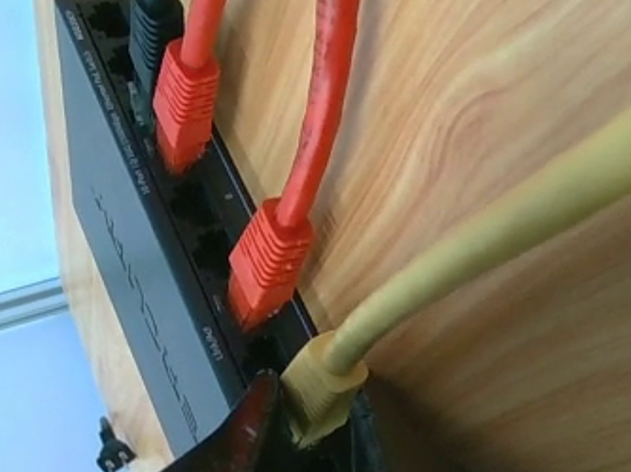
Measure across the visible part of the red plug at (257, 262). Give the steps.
Real span ≈ 1.4 cm
Edge pixels: (235, 249), (295, 285)
Apparent span = √((295 − 235)² + (285 − 249)²) = 70 px
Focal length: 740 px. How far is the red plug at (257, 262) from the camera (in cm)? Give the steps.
Depth = focal length × real span / apparent span = 740 × 1.4 / 70 = 14.8 cm
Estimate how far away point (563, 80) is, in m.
0.08
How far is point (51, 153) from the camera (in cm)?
52.1
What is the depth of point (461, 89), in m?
0.10
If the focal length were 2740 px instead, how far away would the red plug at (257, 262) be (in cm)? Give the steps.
Depth = focal length × real span / apparent span = 2740 × 1.4 / 70 = 54.8 cm
